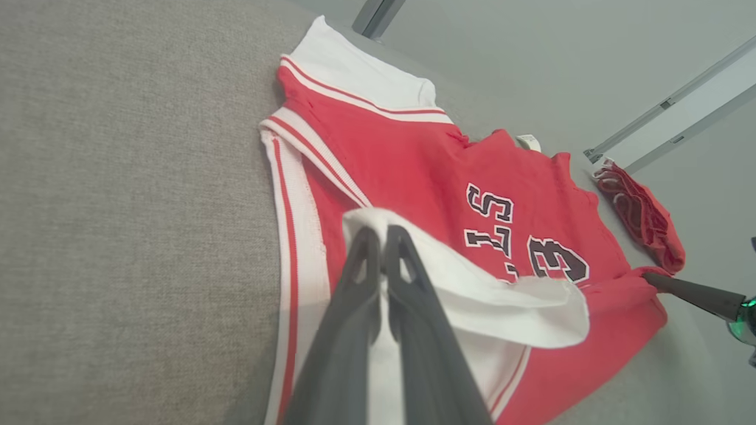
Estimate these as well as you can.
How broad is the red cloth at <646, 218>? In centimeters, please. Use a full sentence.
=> The real-world width of the red cloth at <646, 218> is close to 5.3cm.
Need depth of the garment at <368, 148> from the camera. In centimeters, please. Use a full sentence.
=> The garment at <368, 148> sits 23.8cm from the camera.
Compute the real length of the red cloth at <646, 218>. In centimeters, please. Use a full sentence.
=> The estimate for the length of the red cloth at <646, 218> is 17.4cm.
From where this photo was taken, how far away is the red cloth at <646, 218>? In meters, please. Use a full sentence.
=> In camera coordinates, the red cloth at <646, 218> has a depth of 0.485m.
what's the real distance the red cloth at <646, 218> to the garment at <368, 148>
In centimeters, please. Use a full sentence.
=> A string stretched from the red cloth at <646, 218> to the garment at <368, 148> would measure 44.4cm.
